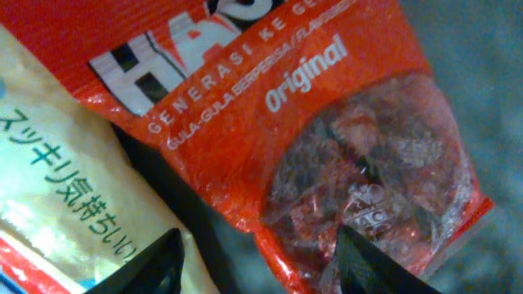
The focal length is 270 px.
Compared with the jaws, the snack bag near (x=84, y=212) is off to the left.
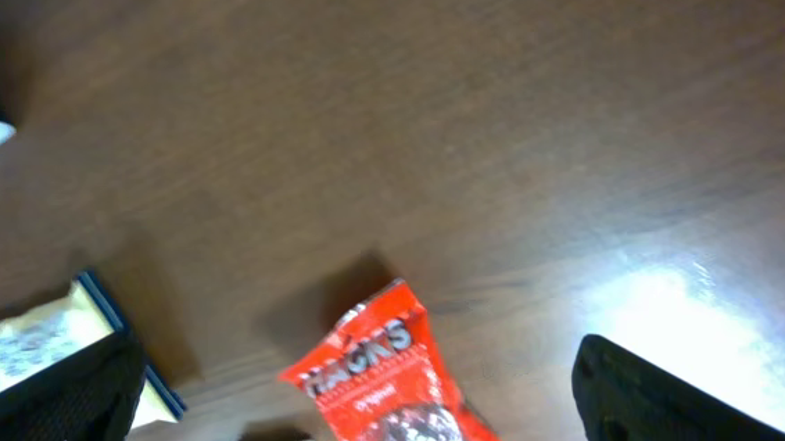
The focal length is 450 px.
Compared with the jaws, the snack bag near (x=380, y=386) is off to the right.
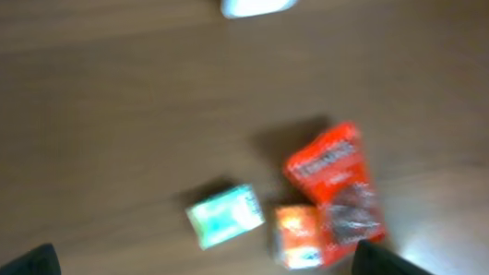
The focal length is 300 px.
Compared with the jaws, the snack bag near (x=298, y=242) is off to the right.
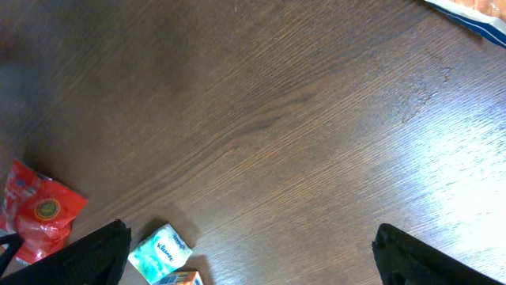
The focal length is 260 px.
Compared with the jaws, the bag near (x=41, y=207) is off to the left.
